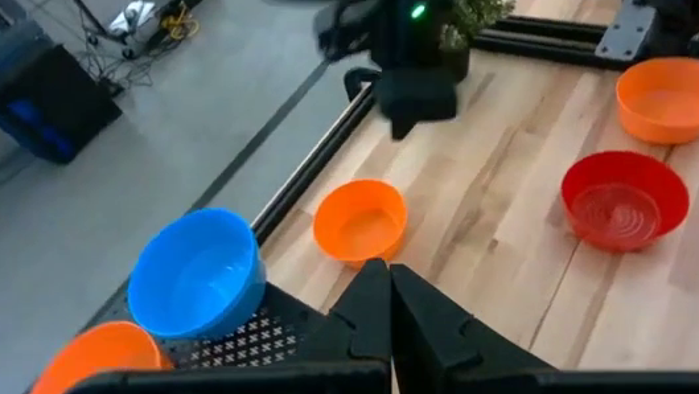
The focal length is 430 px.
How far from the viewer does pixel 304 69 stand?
7.729 feet

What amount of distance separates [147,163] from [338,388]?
2.46 m

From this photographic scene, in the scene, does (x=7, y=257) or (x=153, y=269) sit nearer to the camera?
(x=153, y=269)

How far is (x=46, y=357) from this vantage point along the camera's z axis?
166.1 centimetres

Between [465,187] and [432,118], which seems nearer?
[432,118]

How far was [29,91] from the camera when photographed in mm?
2203

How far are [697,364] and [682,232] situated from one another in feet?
0.46

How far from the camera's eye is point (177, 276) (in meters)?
0.40

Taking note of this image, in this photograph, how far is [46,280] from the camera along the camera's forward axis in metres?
1.92

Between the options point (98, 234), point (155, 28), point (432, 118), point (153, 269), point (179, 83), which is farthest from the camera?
point (155, 28)

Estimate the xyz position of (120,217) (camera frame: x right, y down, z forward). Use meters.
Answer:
(-1.091, 0.098, 2.041)

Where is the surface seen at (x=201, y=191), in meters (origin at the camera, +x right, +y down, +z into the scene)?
(-0.686, -0.027, 1.990)

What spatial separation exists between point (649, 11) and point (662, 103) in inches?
6.68

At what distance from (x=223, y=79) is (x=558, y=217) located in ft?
7.73

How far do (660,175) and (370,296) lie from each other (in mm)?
507

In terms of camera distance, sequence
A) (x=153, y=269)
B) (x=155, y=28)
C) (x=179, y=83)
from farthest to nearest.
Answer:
(x=155, y=28)
(x=179, y=83)
(x=153, y=269)

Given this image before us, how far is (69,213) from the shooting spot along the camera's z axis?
2.18 meters

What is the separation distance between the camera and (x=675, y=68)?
53.3 cm

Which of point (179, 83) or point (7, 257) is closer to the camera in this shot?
point (7, 257)

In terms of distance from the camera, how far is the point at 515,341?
43.2 cm

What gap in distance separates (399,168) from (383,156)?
0.118ft

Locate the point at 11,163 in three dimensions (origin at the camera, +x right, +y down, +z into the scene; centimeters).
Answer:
(-207.8, -20.7, 262.7)

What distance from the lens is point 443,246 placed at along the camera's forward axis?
0.52 metres
